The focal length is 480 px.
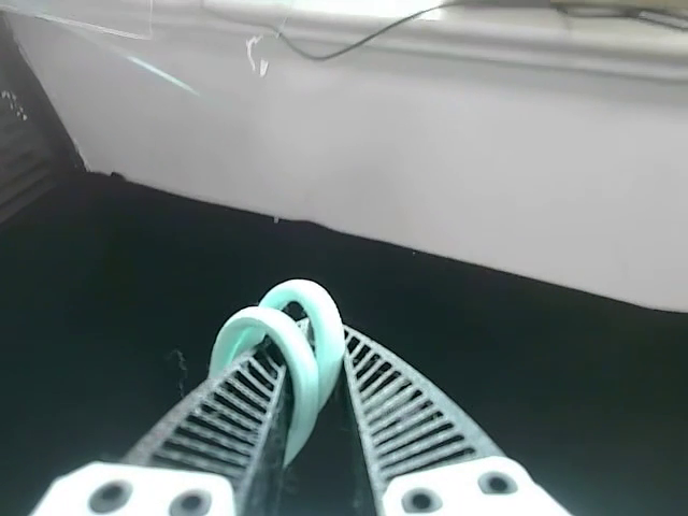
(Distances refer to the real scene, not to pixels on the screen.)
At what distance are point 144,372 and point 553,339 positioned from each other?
402mm

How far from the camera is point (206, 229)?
24.75 inches

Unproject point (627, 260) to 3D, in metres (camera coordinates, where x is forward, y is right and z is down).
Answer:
(0.401, 0.223, 0.002)

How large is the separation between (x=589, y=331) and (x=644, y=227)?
0.135 meters

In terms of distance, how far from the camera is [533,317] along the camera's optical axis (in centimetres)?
48.4

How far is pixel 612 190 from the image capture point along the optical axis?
35.2 cm

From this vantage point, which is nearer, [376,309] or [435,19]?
[435,19]

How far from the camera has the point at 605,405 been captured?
420 millimetres

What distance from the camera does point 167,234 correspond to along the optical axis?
0.628m

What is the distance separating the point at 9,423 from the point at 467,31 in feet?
1.708

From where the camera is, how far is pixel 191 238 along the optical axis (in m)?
0.620

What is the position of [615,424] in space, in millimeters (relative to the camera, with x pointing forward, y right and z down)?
(409, 217, 139)

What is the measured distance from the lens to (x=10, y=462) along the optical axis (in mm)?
432

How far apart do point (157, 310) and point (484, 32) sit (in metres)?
0.436

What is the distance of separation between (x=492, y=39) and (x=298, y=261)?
0.350 m

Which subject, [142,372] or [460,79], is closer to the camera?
[460,79]

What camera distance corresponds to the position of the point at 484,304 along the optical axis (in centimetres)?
50.2

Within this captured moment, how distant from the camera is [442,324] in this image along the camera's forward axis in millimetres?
493

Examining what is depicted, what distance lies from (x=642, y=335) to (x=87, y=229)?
647mm

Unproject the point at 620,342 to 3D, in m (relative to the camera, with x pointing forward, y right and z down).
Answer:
(0.455, 0.247, 0.079)

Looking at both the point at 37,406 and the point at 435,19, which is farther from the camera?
the point at 37,406
